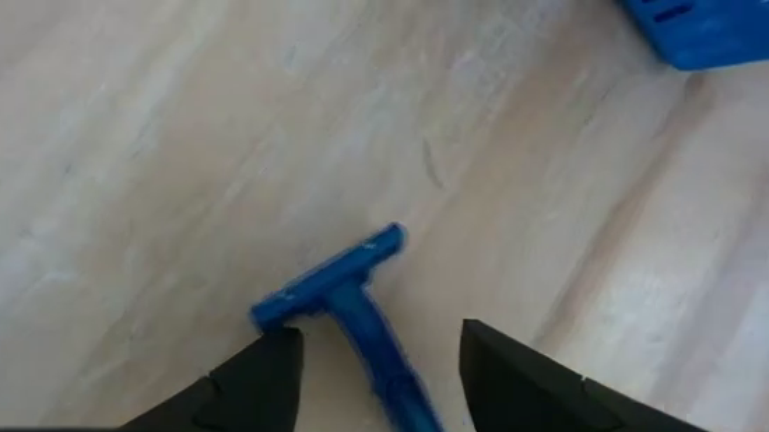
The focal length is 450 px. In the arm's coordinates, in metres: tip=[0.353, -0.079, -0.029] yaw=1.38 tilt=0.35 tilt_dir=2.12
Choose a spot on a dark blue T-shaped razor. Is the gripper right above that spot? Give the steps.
Dark blue T-shaped razor: pixel (361, 319)
Where the gripper would land: (374, 334)
Offset right in the image ≈ -0.008 m
Offset up in the image ≈ 0.008 m
Image right, in the arm's axes = (cos(yaw), sin(yaw)) = (cos(1.38), sin(1.38)) = (0.190, 0.982)
Image up, in the arm's axes = (-sin(yaw), cos(yaw)) = (-0.982, 0.190)
Move = offset right × image right + offset up × image up = -0.008 × (0.190, 0.982) + 0.008 × (-0.982, 0.190) = (-0.009, -0.006) m
New position = tip + move = (0.353, -0.079) + (-0.009, -0.006) = (0.344, -0.085) m
Length of the move = √((-0.009)² + (-0.006)²) = 0.011 m
Lined up (within 0.02 m)? 0.011 < 0.02, so yes
